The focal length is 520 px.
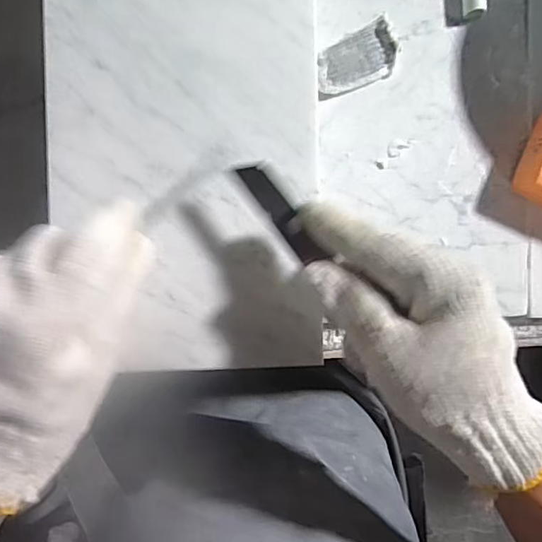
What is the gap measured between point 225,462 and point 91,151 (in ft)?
0.72

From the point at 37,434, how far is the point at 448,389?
17.7 cm

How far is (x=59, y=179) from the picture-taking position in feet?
0.91

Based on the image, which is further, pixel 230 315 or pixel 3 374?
pixel 230 315

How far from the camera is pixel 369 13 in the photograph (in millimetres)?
368

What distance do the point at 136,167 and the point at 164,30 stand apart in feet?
0.26

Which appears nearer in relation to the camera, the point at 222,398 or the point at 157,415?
the point at 157,415

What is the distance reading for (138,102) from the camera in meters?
0.29

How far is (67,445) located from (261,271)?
0.14 meters

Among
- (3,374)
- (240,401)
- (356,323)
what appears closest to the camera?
(3,374)

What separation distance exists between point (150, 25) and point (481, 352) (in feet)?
0.79

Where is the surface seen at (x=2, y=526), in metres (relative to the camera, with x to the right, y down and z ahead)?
(-0.200, 0.189, 0.361)

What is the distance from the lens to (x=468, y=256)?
14.92 inches

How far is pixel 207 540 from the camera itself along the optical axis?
28.4 cm

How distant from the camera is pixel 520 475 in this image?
24.0 centimetres

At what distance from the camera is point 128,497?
305 millimetres

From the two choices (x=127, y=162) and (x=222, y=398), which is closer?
(x=127, y=162)

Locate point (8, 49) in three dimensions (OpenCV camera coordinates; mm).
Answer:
(-168, -139, 320)

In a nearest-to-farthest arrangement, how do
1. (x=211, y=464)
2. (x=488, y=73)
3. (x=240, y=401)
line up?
(x=211, y=464) → (x=488, y=73) → (x=240, y=401)

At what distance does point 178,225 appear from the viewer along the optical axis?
0.29 meters

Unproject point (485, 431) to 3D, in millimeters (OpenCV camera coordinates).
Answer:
(91, 71, 236)

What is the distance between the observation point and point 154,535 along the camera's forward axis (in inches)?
11.08

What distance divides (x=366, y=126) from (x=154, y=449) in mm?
266
